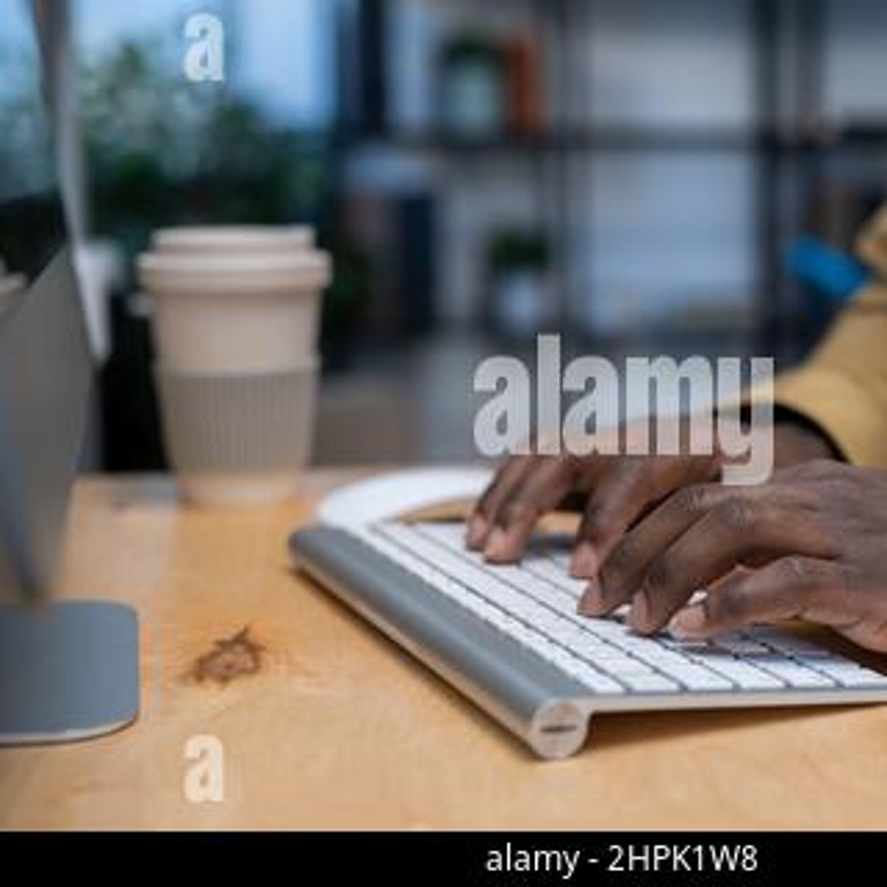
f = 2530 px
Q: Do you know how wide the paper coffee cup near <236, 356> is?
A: ~0.08 m
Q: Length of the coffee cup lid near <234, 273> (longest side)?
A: ~0.10 m
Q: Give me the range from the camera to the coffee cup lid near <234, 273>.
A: ~1.28 m
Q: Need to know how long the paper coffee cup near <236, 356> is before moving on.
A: ~0.14 m
